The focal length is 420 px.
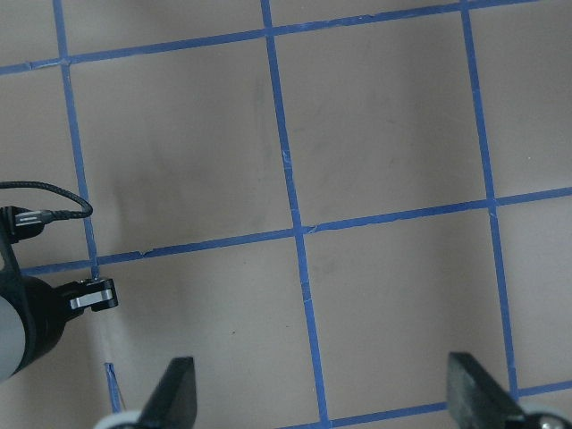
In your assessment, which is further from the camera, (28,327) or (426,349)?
(426,349)

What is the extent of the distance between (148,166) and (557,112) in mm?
498

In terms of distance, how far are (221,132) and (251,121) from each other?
0.039 meters

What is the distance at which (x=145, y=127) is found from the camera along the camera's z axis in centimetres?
49.1

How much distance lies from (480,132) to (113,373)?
0.528m

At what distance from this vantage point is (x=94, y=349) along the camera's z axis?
0.498 m

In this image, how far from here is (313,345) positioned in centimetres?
50.5

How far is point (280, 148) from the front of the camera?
0.497 meters

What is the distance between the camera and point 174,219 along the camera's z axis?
1.627 ft

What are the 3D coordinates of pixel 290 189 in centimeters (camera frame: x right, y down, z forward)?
(0.3, -3.0, 49.8)

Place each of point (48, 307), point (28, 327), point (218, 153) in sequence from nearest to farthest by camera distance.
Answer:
1. point (28, 327)
2. point (48, 307)
3. point (218, 153)

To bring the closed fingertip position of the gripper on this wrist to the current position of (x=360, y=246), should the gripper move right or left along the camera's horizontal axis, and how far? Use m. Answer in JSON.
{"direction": "right", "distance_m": 0.076}

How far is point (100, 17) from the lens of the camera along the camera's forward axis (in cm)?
48.6

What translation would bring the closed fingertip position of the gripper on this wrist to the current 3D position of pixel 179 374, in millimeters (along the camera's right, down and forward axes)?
(-46, -7, -30)

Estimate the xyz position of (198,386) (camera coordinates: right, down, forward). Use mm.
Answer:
(-108, 208, 503)

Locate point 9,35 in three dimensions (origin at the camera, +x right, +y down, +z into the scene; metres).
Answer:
(-0.327, -0.211, 0.484)

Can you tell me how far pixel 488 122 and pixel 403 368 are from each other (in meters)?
0.316

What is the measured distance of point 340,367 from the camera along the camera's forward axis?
50.6cm

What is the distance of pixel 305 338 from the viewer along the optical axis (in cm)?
50.4

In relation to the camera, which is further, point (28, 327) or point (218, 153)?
point (218, 153)

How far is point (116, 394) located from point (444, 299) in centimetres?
41.3

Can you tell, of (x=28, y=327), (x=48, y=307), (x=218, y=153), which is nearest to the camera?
(x=28, y=327)

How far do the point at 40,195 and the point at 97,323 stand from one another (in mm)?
166

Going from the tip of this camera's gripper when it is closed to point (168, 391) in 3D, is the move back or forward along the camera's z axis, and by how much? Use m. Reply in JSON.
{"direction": "back", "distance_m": 0.040}

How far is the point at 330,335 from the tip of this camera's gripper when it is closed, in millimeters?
358

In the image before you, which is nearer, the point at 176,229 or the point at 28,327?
the point at 28,327

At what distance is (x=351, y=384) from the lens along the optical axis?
507 mm
